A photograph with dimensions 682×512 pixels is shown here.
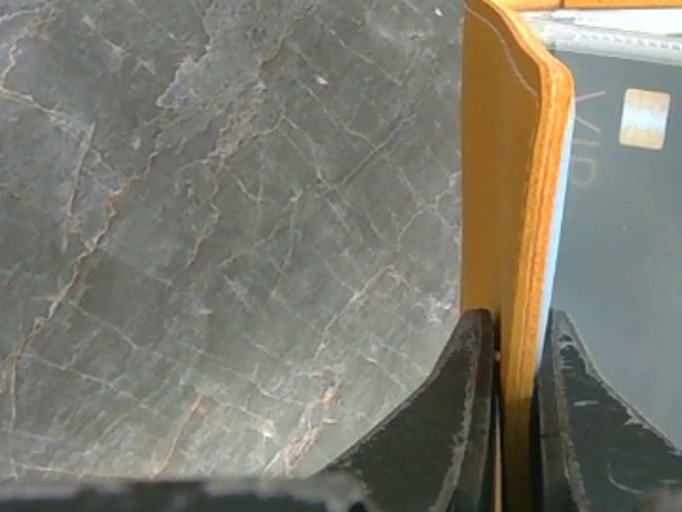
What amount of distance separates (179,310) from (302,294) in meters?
0.042

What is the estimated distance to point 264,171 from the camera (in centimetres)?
27.7

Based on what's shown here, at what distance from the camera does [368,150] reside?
0.305 meters

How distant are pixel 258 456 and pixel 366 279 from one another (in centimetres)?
7.0

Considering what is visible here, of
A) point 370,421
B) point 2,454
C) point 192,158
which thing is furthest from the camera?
point 370,421

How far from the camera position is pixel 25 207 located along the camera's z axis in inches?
9.24

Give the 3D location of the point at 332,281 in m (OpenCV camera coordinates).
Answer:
(-0.002, 0.009, 0.288)

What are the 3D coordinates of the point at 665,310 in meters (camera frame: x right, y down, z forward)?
(0.054, 0.009, 0.130)

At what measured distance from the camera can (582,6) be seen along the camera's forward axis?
153 mm

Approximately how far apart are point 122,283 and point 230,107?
0.066m

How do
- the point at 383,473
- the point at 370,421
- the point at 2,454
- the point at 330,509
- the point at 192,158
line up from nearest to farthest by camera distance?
the point at 330,509, the point at 383,473, the point at 2,454, the point at 192,158, the point at 370,421

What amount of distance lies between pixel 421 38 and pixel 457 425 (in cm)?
26.0

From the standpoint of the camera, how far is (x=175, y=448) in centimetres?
24.9

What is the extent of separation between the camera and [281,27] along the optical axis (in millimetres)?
289

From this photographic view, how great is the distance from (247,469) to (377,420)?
0.051 m

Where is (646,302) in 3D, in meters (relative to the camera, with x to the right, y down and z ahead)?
(0.051, 0.008, 0.132)

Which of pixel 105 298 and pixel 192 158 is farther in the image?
pixel 192 158

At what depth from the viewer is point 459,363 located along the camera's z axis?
4.44 inches

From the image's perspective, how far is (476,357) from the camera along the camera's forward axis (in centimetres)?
11.4

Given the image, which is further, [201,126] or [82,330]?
[201,126]

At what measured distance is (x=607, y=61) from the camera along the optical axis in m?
0.125

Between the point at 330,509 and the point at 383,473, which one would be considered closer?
the point at 330,509

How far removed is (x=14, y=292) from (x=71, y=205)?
27 mm
